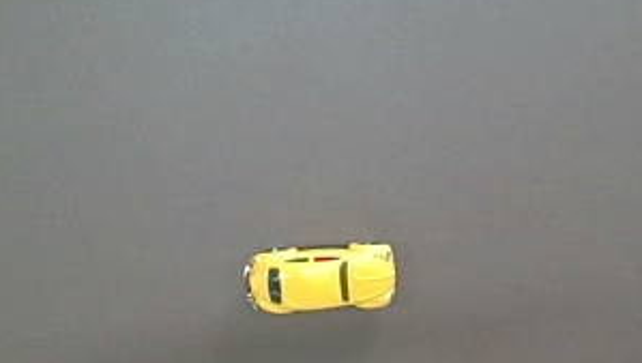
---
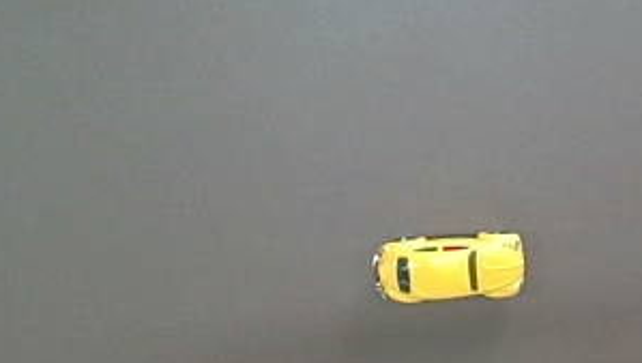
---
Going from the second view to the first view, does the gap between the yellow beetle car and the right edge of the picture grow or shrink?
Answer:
grow
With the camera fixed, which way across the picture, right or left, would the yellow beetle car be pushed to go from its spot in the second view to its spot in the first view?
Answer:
left
